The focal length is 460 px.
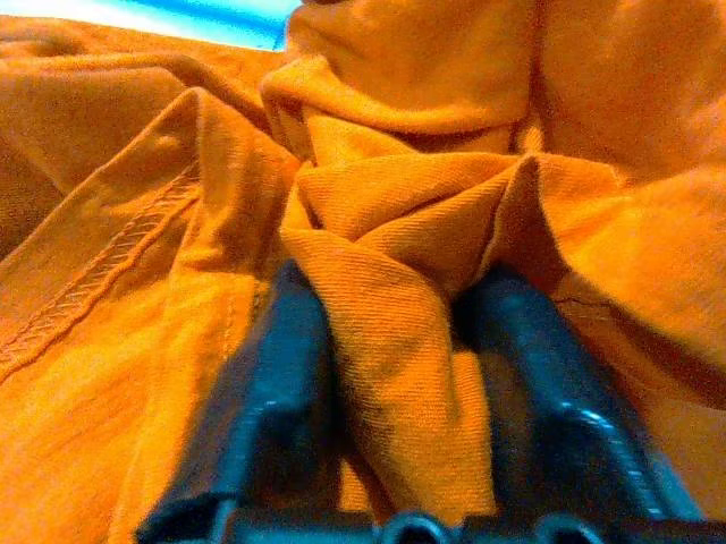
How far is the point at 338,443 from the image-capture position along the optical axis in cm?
6.6

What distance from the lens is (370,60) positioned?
101 millimetres

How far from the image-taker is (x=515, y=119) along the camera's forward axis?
0.10 meters

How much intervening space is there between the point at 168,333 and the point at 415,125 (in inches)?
2.56

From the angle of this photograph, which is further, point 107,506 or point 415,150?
point 415,150

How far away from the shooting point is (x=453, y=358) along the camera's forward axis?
0.07m

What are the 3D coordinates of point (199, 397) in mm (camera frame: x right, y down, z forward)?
(-28, 22, 78)

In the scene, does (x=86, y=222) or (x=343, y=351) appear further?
(x=86, y=222)

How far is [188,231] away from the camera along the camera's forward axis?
96mm

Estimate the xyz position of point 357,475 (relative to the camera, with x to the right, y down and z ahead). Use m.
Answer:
(-0.001, 0.032, 0.070)

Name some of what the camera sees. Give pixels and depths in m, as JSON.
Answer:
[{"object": "orange cloth", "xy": [391, 305], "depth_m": 0.074}]

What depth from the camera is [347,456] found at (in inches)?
2.69

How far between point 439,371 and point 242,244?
0.176ft

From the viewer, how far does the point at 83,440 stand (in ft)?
0.25

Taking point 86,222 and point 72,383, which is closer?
point 72,383

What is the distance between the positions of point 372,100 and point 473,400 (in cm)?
6.8

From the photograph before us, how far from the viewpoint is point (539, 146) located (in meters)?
0.10

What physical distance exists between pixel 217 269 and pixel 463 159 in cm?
5.4
